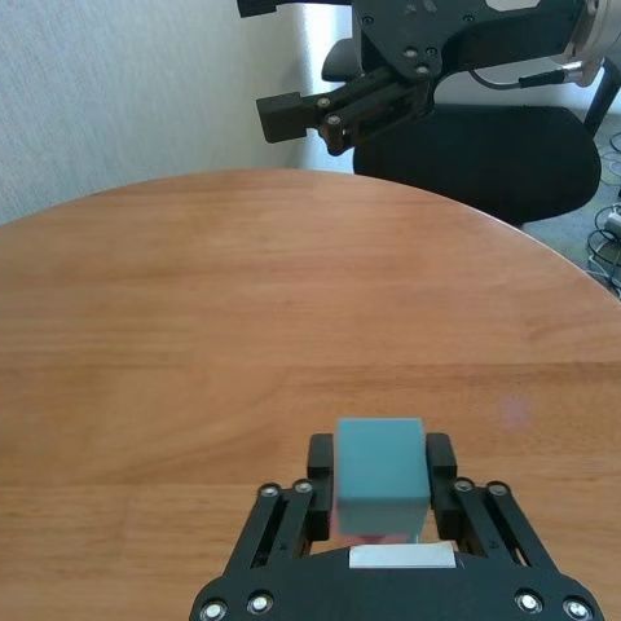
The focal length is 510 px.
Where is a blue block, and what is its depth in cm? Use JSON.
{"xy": [381, 470], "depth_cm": 16.0}
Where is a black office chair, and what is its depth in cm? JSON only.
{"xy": [484, 148], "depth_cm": 104.9}
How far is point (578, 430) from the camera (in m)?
0.273
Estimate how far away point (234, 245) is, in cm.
39.5
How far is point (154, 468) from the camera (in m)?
0.267
